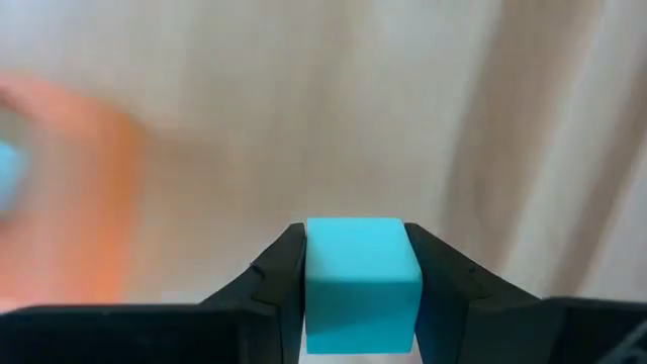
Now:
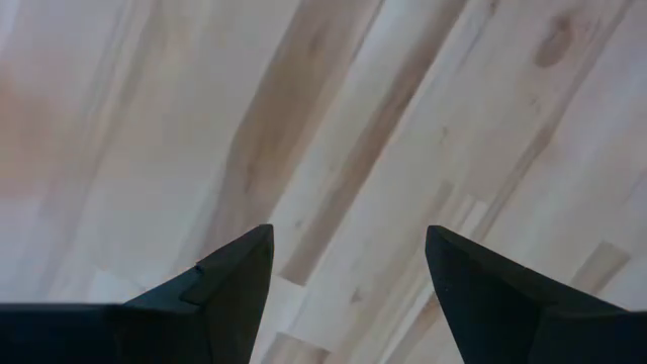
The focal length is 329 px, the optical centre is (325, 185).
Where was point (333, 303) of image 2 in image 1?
hidden
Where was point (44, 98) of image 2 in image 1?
[210, 144]
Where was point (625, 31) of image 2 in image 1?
out of view
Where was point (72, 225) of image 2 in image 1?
hidden
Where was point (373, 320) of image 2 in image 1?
out of view
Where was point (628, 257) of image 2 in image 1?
out of view
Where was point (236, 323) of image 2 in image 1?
on the gripper
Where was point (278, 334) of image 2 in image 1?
out of view
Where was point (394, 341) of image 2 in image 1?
out of view
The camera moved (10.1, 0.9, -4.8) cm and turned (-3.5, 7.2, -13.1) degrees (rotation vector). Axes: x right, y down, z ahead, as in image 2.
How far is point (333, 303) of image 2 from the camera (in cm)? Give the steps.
Same point in image 1: hidden, so can't triangulate
Depth: about 23.9 cm
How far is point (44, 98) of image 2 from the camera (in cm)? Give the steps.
Same point in image 1: (210, 144)
Lens distortion: small
With the camera's turn undone = (210, 144) rotated by (3.5, -7.2, 13.1) degrees = (176, 89)
Disparity in x = 176 - 44 = 132 px
Pixels from centre = 176 - 325 = -149 px
Depth = (focal length * move right - pixels from centre * move ahead) / disparity = (329 * 10.1 - (-149) * (-4.8)) / 132 = (3322.9 - 715.2) / 132 = 2607.7 / 132 = 19.8 cm
